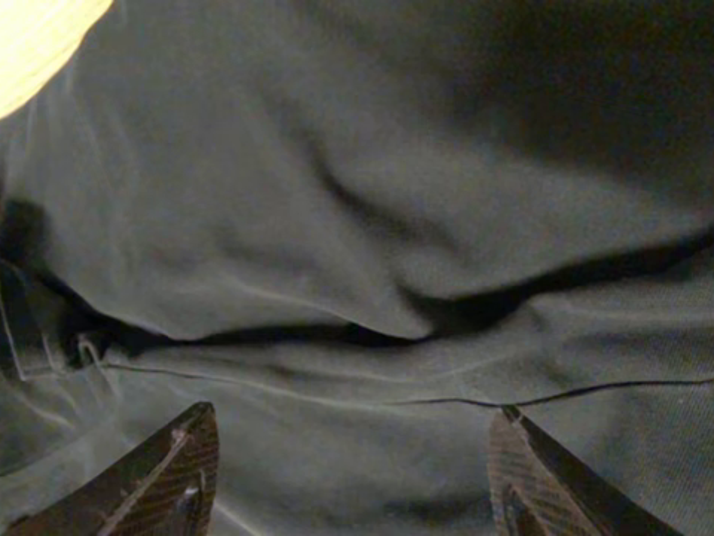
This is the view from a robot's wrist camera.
pre-approach gripper alignment for the dark fabric at column 399, row 215: 0.7 in to the right, then 0.5 in up.
depth reading for the dark fabric at column 399, row 215: 7.2 in.
